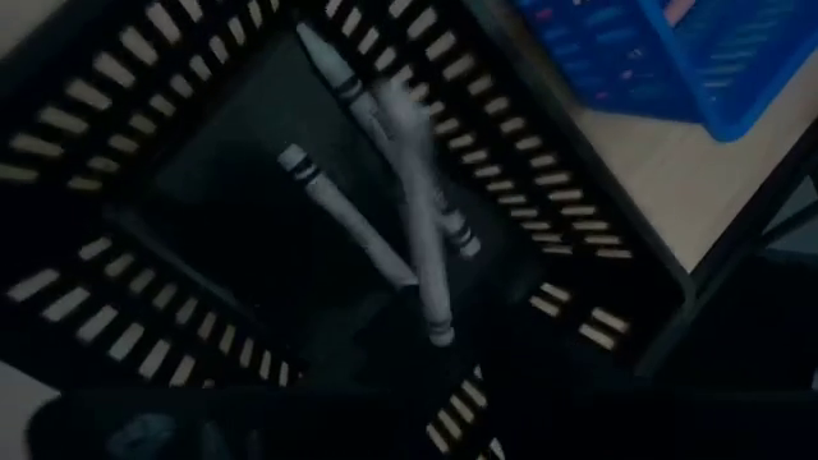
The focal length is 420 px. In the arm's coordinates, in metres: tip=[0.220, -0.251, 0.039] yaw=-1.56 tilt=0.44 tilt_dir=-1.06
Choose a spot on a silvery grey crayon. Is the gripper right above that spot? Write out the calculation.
Silvery grey crayon: pixel (325, 193)
Spot straight below the gripper: (401, 276)
Gap right in the picture ≈ -0.025 m
Gap up in the picture ≈ 0.028 m
Picture right, in the arm's axes = (cos(yaw), sin(yaw)) = (cos(-1.56), sin(-1.56)) = (0.011, -1.000)
Picture up, in the arm's axes = (-sin(yaw), cos(yaw)) = (1.000, 0.011)
Move = gap right × picture right + gap up × picture up = -0.025 × (0.011, -1.000) + 0.028 × (1.000, 0.011) = (0.028, 0.025) m
Target = tip + move = (0.220, -0.251) + (0.028, 0.025) = (0.248, -0.226) m
Distance to move = √(0.028² + 0.025²) = 0.038 m
Lined up (within 0.02 m)? 0.038 ≥ 0.02, so no
